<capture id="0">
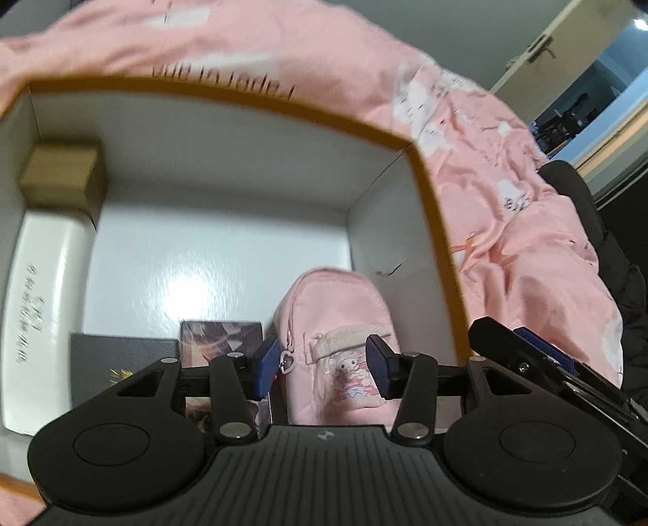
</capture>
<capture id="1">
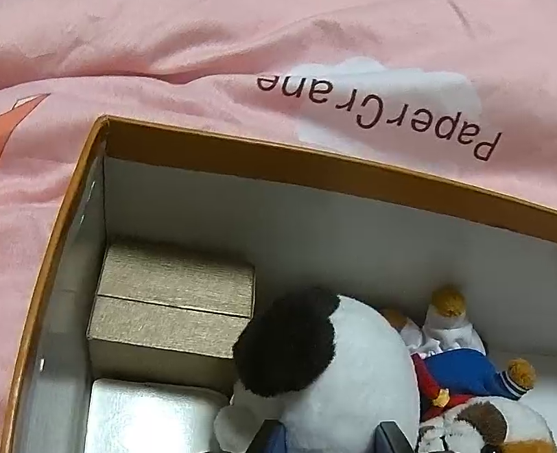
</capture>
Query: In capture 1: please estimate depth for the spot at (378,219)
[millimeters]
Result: I'd estimate 184 millimeters.
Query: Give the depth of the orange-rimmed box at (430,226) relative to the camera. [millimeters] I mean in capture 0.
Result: 218 millimeters.
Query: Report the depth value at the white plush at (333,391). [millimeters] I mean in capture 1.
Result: It's roughly 150 millimeters from the lens.
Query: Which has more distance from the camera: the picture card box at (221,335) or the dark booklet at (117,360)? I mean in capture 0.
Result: Farther: the picture card box
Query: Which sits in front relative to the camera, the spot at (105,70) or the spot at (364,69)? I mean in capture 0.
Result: The spot at (105,70) is nearer the lens.
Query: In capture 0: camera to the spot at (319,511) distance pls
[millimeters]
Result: Depth: 38 millimeters.
